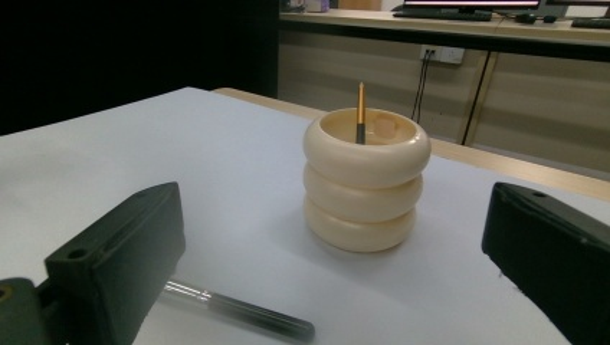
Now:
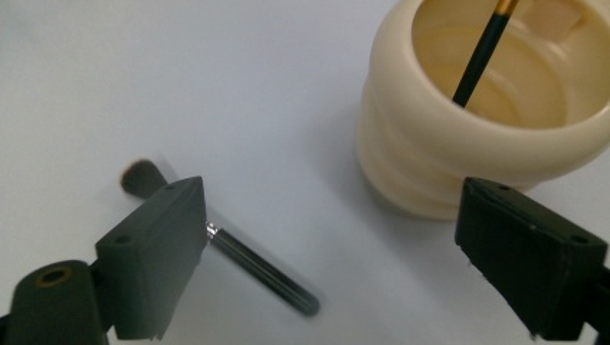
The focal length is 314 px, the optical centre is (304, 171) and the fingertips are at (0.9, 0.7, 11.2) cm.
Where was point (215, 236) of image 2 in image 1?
[208, 296]
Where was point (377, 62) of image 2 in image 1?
[310, 147]
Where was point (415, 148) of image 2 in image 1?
[348, 179]
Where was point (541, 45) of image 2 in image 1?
[385, 140]
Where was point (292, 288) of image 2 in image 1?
[287, 318]
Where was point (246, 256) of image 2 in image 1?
[240, 304]
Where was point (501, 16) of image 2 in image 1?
[361, 124]
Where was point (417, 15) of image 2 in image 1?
[322, 128]
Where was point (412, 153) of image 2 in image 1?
[347, 187]
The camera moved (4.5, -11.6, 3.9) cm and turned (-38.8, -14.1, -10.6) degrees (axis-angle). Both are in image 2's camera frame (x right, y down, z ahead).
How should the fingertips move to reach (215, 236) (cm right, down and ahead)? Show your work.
In image 1: (208, 296)
Lens distortion: small
Corrected for the turn = (208, 296) rotated by (38.8, 14.1, 10.6) degrees = (291, 62)
Shift in y = 62 - 236 = -174 px
Pixels from centre = 62 - 171 = -109 px
Depth = (focal length * move down - pixels from centre * move ahead) / shift = (314 * (-11.6) - (-109) * 3.9) / (-174) = (-3642.4 - (-425.1)) / (-174) = -3217.3 / (-174) = 18.5 cm
Right of the camera = (x - centre x) * depth / focal length = (215 - 304) * 18.5 / 314 = -5.2 cm
Down from the camera = (y - centre y) * depth / focal length = (236 - 171) * 18.5 / 314 = 3.8 cm
From the fingertips = (right, down, depth) - fingertips = (-5.2, 3.8, 18.5) - (0.9, 0.7, 11.2) = (-6.1, 3.1, 7.3) cm
If I closed now, would that point be between the fingertips? no
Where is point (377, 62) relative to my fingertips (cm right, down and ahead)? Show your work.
In image 1: (310, 147)
Lens distortion: small
Corrected for the turn = (310, 147) rotated by (38.8, 14.1, 10.6) degrees = (442, -120)
Shift in y = -120 - 62 = -182 px
Pixels from centre = -120 - 171 = -291 px
Depth = (focal length * move down - pixels from centre * move ahead) / shift = (314 * (-11.6) - (-291) * 3.9) / (-182) = (-3642.4 - (-1134.9)) / (-182) = -2507.5 / (-182) = 13.8 cm
Right of the camera = (x - centre x) * depth / focal length = (377 - 304) * 13.8 / 314 = 3.2 cm
Down from the camera = (y - centre y) * depth / focal length = (62 - 171) * 13.8 / 314 = -4.8 cm
From the fingertips = (right, down, depth) - fingertips = (3.2, -4.8, 13.8) - (0.9, 0.7, 11.2) = (2.3, -5.5, 2.6) cm
If I closed now, would that point be between the fingertips? no
